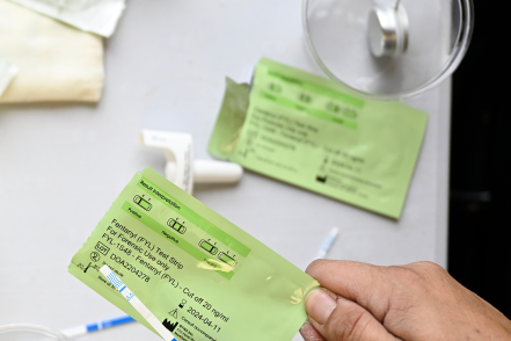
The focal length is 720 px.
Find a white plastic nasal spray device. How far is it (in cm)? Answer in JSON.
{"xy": [188, 162], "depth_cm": 41.8}
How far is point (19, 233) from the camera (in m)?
0.426
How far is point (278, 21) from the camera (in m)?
0.439
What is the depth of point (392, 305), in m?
0.346
